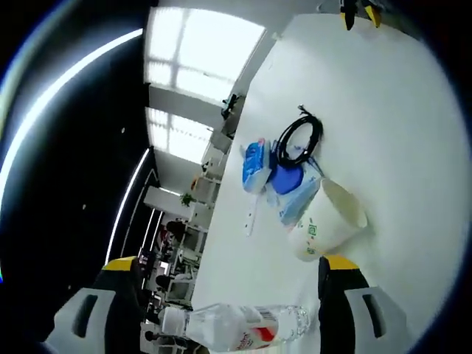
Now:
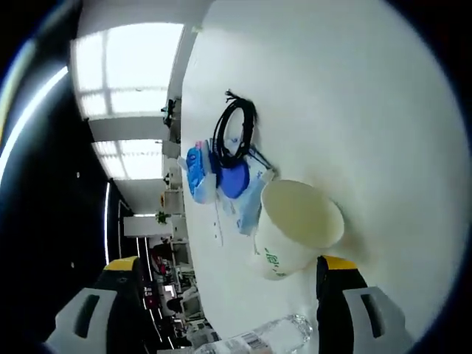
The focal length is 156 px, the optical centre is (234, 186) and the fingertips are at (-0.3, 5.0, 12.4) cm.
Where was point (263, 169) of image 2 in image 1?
[317, 175]
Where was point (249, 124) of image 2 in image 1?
[315, 138]
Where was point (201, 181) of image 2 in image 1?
[257, 171]
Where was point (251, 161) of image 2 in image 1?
[308, 168]
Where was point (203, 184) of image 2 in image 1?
[257, 174]
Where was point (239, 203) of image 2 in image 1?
[286, 198]
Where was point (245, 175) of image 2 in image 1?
[299, 177]
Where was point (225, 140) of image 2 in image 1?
[288, 145]
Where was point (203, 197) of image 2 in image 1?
[252, 185]
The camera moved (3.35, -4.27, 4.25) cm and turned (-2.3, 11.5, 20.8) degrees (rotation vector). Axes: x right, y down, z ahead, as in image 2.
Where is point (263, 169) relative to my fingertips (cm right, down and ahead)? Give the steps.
Match in image 1: (317, 175)
Lens distortion: too large to triangulate
Depth by eye ≈ 20.3 cm
Right of the camera ≈ 3.9 cm
Down from the camera ≈ -2.3 cm
Offset = (right, down, depth) - fingertips = (3.9, -2.3, 20.3) - (-0.3, 5.0, 12.4) = (4.2, -7.3, 7.9) cm
Between the fingers? no
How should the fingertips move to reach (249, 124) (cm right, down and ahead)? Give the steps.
Match in image 1: (315, 138)
Lens distortion: too large to triangulate
Depth by eye ≈ 23.5 cm
Right of the camera ≈ 2.4 cm
Down from the camera ≈ -10.0 cm
Offset = (right, down, depth) - fingertips = (2.4, -10.0, 23.5) - (-0.3, 5.0, 12.4) = (2.7, -15.0, 11.1) cm
Between the fingers? no
